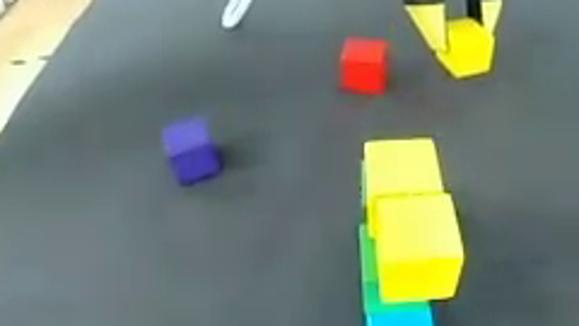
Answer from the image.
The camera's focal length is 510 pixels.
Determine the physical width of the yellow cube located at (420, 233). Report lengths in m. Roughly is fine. Just about 0.03 meters.
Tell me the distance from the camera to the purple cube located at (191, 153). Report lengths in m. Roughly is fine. Around 0.32 meters.
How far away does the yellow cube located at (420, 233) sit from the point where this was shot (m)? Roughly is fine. Somewhere near 0.19 meters.
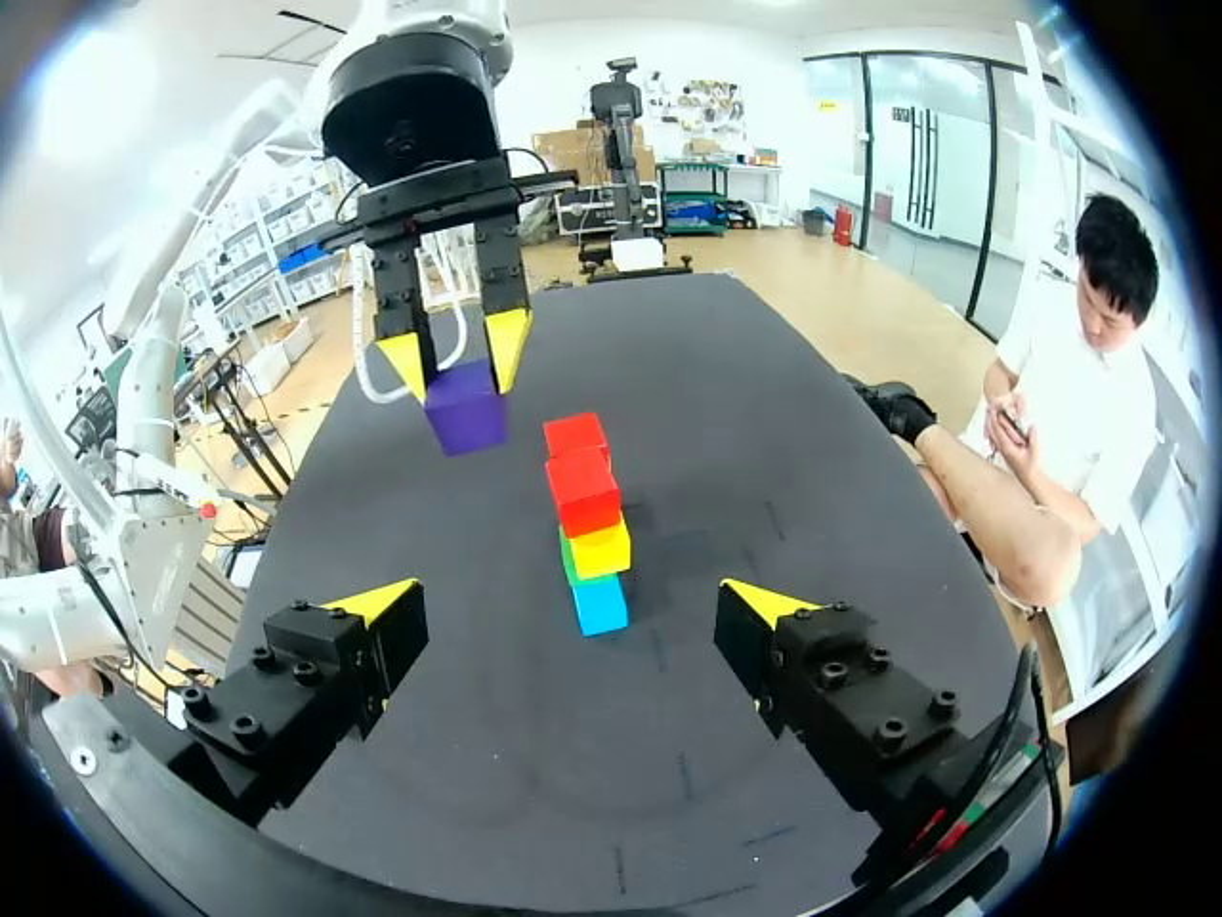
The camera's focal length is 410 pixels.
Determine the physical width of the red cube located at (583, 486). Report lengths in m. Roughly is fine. Just about 0.03 meters.
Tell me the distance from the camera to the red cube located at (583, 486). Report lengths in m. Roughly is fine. Around 0.19 meters.
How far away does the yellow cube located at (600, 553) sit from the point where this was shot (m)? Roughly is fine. Somewhere near 0.20 meters.
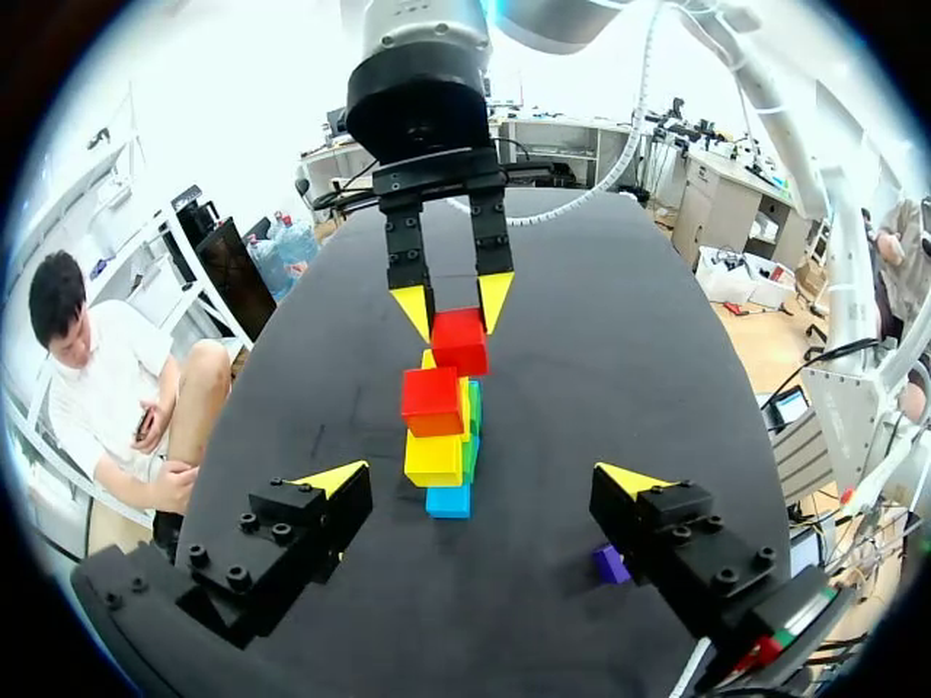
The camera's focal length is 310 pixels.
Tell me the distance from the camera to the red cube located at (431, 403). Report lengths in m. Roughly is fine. Around 0.16 meters.
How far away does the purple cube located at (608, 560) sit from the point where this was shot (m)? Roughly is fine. Somewhere near 0.17 meters.
